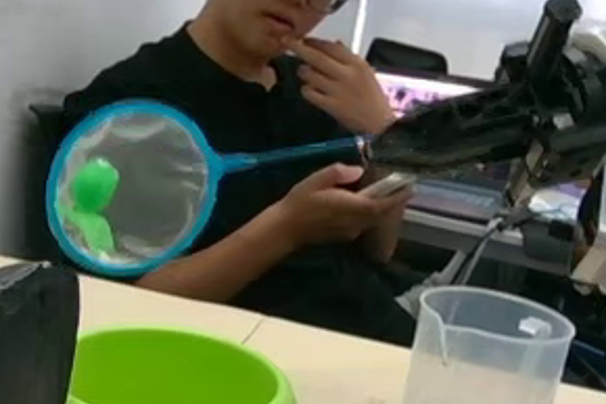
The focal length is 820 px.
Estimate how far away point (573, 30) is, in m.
0.37
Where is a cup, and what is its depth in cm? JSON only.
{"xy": [519, 350], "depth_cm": 34.7}
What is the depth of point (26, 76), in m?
0.88
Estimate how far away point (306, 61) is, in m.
0.89
